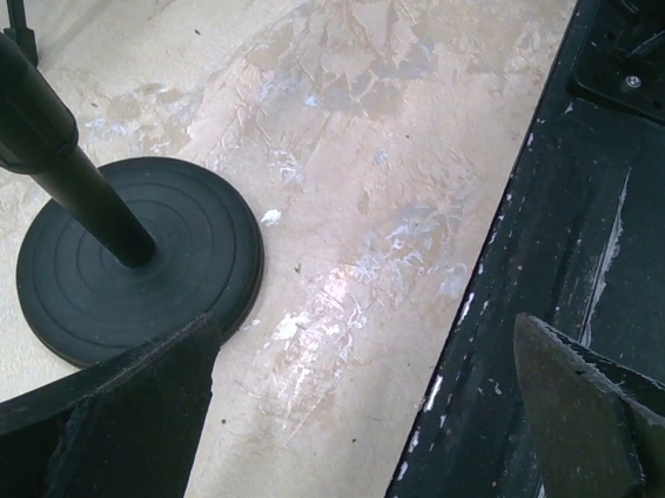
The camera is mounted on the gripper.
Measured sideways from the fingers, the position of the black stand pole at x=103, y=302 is 0.12 m to the left.
